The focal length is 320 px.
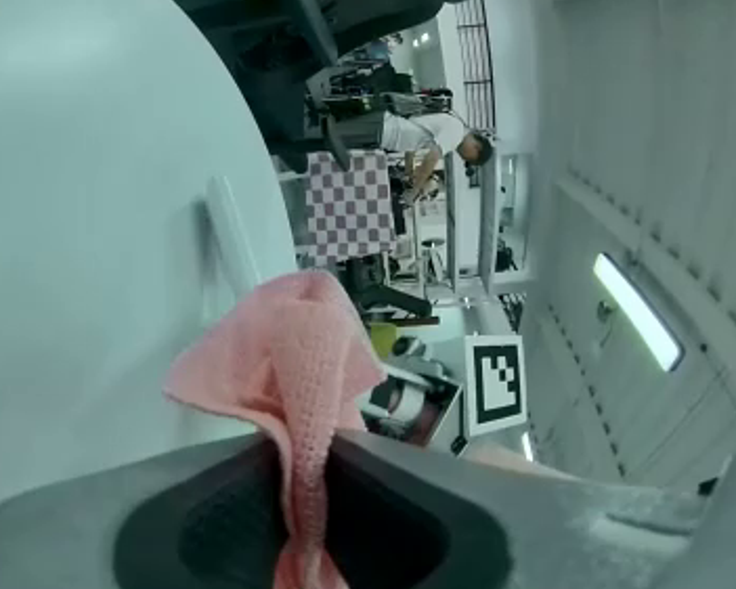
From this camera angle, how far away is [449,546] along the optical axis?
5.4 cm

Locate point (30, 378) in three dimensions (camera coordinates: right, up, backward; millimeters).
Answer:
(-122, -34, -75)

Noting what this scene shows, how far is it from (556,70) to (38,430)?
4215mm

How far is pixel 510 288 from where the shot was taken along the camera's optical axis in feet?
13.777

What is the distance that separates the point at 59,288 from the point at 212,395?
81 mm

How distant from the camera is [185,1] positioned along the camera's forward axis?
0.403 metres

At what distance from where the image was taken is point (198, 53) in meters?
0.181

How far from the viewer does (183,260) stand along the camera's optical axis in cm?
17.8

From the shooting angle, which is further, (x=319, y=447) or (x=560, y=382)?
(x=560, y=382)

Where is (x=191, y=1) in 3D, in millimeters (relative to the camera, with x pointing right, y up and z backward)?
(-320, 592, -420)

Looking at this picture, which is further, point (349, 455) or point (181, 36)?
point (181, 36)

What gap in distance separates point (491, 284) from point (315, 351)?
4.212m

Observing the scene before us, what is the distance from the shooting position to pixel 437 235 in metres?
3.821

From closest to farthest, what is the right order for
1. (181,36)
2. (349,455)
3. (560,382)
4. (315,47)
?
1. (349,455)
2. (181,36)
3. (315,47)
4. (560,382)

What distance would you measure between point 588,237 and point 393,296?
231.2 cm

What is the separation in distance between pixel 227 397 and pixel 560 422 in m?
4.813

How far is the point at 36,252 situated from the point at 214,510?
11.4 cm

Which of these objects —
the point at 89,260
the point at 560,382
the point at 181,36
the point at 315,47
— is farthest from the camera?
the point at 560,382

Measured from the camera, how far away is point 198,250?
0.195 m

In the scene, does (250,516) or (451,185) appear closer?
(250,516)

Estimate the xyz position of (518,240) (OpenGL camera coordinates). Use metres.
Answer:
(2.123, 0.738, -4.343)

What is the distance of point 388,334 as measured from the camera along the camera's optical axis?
4.071 metres

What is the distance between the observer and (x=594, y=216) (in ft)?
8.942
